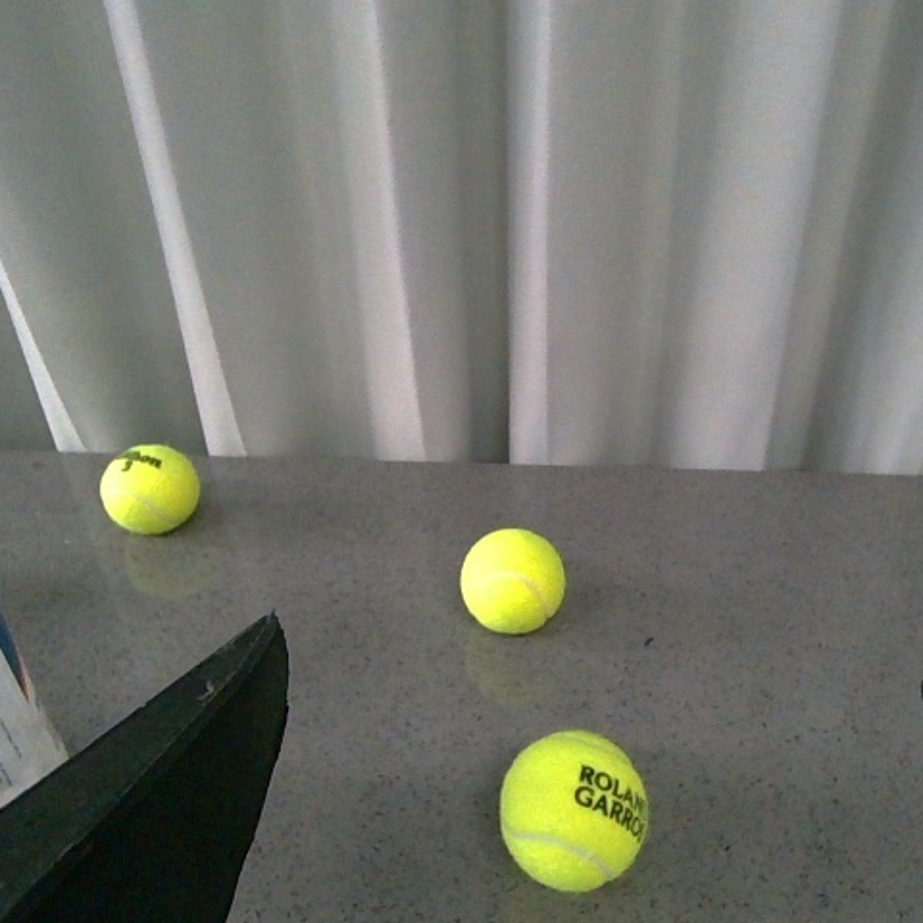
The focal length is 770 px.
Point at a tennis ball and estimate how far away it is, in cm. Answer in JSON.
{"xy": [575, 812], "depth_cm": 32.6}
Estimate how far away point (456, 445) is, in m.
0.706
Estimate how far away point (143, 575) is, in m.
0.552
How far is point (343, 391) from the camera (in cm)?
69.4
